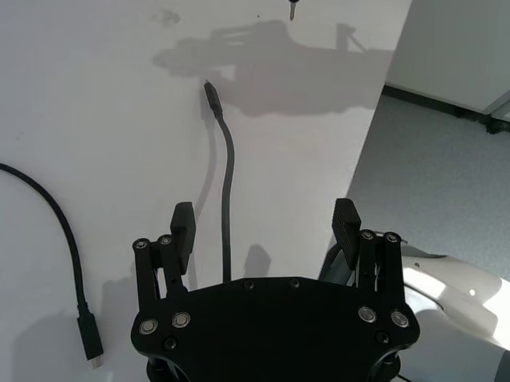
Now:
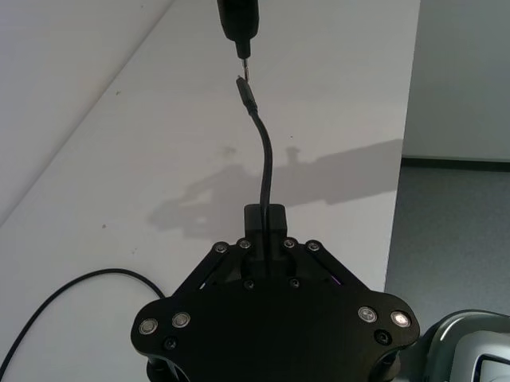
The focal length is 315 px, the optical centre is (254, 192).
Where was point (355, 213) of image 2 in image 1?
[316, 132]
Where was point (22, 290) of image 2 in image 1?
out of view
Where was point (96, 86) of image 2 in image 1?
out of view
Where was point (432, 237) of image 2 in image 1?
[363, 163]
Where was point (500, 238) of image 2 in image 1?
[418, 173]
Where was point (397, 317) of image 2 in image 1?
on the gripper
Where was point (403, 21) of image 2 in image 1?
out of view
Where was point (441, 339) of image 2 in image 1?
hidden
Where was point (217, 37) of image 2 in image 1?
out of view
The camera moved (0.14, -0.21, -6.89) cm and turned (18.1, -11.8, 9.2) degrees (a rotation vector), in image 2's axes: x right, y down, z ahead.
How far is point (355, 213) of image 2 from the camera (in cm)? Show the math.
Same point in image 1: (316, 132)
Lens distortion: small
Corrected for the turn = (316, 132) rotated by (-18.1, 11.8, -9.2) degrees = (383, 217)
Shift in x = 383 - 355 = 28 px
Pixels from centre = 383 - 254 = 129 px
Depth = (focal length * move right - pixels from centre * move ahead) / shift = (315 * 0.14 - 129 * (-6.89)) / 28 = (44.1 - (-888.81)) / 28 = 932.91 / 28 = 33.3 cm
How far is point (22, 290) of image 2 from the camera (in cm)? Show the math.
Same point in image 1: out of view, so can't triangulate
Depth by eye ~ 34.3 cm
